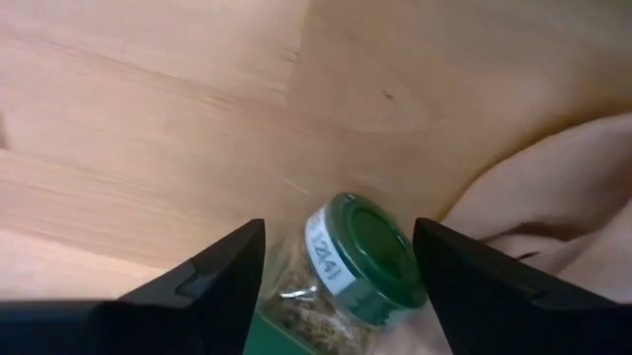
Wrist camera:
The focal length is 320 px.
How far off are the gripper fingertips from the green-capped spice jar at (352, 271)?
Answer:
0.7 in
